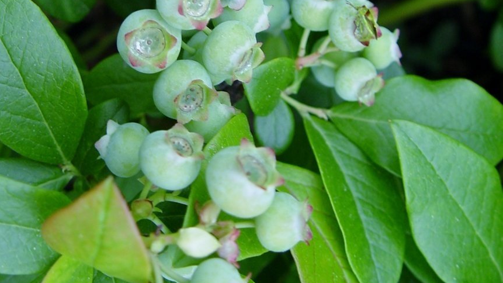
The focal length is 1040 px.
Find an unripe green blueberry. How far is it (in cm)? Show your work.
Position in the image: (242, 179)
Edges: (233, 216), (252, 142)
Size in the image = √((252 - 233)² + (216 - 142)²) = 76 px
Real size ≈ 1.1 cm
Distance = focal length · real size / size in the image = 1040 · 1.1 / 76 = 15.1 cm
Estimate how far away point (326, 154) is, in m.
0.189
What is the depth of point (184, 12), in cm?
15.6
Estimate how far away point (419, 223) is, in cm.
17.7
